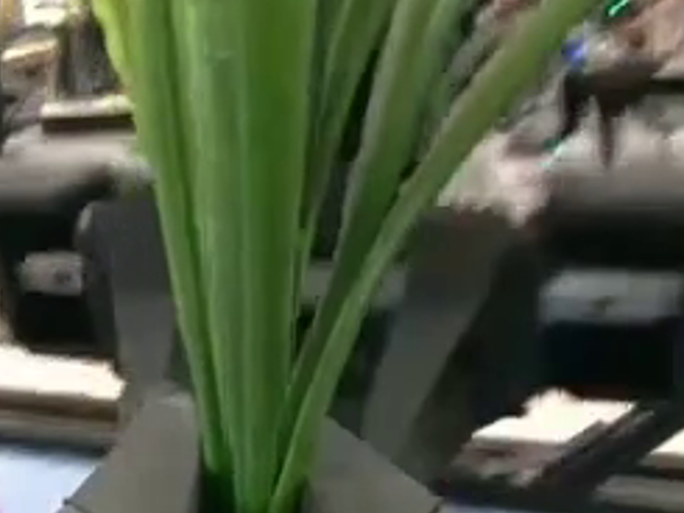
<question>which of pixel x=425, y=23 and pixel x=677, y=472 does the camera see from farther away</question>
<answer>pixel x=677, y=472</answer>
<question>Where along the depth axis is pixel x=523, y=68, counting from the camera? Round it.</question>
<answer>about 8 centimetres</answer>
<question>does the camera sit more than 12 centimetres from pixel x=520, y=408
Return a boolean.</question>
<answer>true</answer>
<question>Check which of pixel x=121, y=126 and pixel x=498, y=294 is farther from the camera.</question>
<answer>pixel x=121, y=126</answer>
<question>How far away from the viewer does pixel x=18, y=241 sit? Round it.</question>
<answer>about 24 centimetres</answer>
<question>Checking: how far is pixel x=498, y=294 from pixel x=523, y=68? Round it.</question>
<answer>about 13 centimetres</answer>
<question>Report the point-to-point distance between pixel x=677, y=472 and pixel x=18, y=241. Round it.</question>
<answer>about 52 centimetres</answer>
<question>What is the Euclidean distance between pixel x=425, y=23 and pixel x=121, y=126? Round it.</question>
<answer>about 107 centimetres</answer>
